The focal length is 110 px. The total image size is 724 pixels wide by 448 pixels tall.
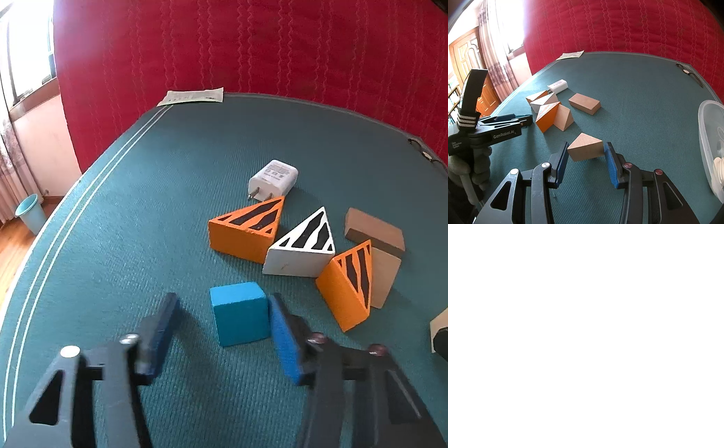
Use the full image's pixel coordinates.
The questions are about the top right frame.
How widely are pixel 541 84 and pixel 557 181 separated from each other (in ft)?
1.073

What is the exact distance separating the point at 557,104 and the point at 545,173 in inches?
5.16

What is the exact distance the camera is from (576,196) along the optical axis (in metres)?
0.096

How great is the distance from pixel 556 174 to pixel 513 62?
1.983m

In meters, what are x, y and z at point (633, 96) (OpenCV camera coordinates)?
(0.098, -0.033, 0.207)

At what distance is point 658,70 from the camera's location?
28.8 cm

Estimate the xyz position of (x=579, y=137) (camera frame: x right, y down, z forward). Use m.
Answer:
(-0.007, 0.028, 0.116)

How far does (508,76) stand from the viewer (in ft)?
4.853

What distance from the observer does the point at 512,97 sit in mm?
318

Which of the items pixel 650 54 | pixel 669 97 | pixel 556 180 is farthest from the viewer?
pixel 650 54

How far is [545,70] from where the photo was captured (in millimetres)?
445

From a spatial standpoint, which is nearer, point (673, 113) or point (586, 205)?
point (586, 205)

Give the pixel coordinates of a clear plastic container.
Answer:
[708,137]

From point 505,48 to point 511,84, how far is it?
0.710 metres

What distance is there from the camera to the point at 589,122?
6.95 inches

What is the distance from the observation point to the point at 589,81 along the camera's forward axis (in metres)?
0.284

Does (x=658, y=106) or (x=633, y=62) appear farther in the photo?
(x=633, y=62)

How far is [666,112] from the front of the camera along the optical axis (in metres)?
0.160

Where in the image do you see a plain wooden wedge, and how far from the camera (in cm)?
(586, 148), 10.7 cm
